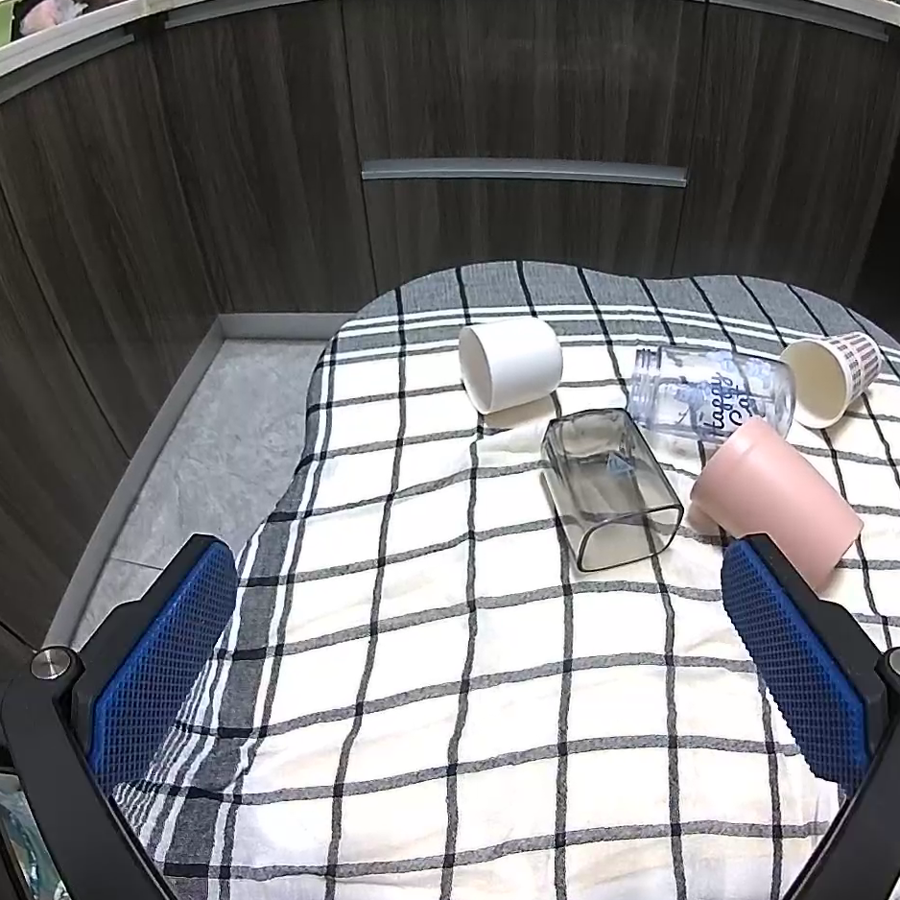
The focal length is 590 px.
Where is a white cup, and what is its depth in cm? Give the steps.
Location: (509, 359)
Edges: (502, 319), (519, 405)
Span in pixels = √((519 - 502)² + (405 - 319)²) = 88 px
Real span ≈ 6.6 cm
Distance from the camera = focal length · real span / span in pixels = 590 · 6.6 / 88 = 44.2 cm
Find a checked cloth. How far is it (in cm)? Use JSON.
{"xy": [439, 745], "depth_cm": 27.4}
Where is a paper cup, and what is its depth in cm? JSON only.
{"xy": [834, 367], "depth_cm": 40.8}
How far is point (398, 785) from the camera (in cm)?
25.5
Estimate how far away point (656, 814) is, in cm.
23.5
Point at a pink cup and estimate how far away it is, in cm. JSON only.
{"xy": [754, 485], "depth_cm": 33.4}
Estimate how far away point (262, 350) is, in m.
1.319
